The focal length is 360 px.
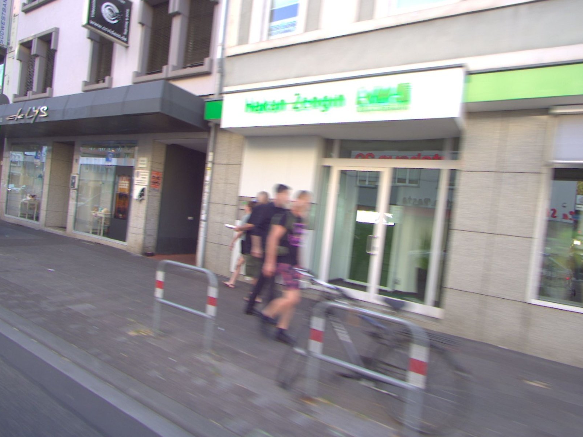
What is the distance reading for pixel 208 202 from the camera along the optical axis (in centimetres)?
827

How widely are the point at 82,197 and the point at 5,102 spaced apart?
5.30 metres

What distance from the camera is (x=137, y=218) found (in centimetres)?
964

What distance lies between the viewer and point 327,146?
7.20 meters

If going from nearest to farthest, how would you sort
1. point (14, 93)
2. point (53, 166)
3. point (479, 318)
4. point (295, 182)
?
point (479, 318) → point (295, 182) → point (53, 166) → point (14, 93)

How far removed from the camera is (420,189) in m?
7.73

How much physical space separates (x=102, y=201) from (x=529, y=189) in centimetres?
1151

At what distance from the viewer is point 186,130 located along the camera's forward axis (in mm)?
8685

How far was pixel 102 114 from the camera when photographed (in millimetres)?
8128

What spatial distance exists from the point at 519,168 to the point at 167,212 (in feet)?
27.4

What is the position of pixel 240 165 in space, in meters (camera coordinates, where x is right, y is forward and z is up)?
(-1.12, 7.88, 1.12)

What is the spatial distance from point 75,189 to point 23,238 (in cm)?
195

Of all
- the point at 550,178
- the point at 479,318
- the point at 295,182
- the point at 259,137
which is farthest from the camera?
the point at 259,137

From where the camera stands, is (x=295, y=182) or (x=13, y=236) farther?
(x=13, y=236)

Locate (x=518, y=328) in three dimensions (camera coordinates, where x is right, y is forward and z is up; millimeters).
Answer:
(3160, 4969, -1478)

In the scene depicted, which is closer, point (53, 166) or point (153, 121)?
point (153, 121)

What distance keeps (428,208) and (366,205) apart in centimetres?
133

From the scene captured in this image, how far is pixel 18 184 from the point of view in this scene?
14.4 m

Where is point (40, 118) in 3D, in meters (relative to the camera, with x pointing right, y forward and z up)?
(-6.75, 9.76, 2.60)

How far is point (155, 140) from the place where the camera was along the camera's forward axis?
31.1 feet

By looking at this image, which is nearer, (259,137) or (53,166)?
(259,137)

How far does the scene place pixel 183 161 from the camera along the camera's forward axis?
10378 mm

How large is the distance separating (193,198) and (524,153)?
8.47 meters
